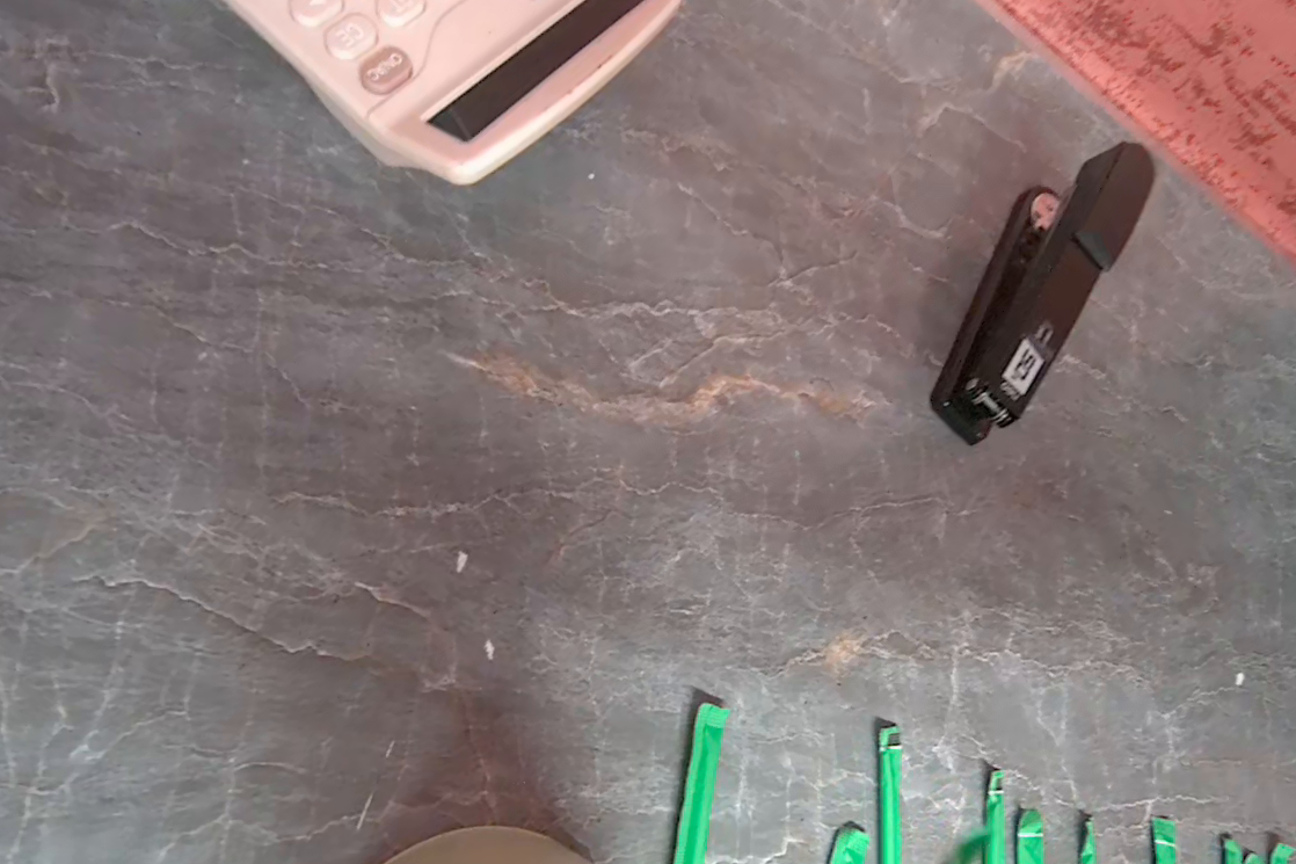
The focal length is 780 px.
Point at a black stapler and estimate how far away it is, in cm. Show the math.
Position in the image: (1063, 241)
Opposite edges: (948, 424), (1119, 144)
Size in the image = sqrt((1119 - 948)^2 + (424 - 144)^2) = 328 px
True size: about 15.1 cm
Distance = focal length * true size / size in the image = 780 * 15.1 / 328 = 35.9 cm
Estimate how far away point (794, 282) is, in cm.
34.3
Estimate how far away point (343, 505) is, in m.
0.248
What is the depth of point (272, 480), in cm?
24.0
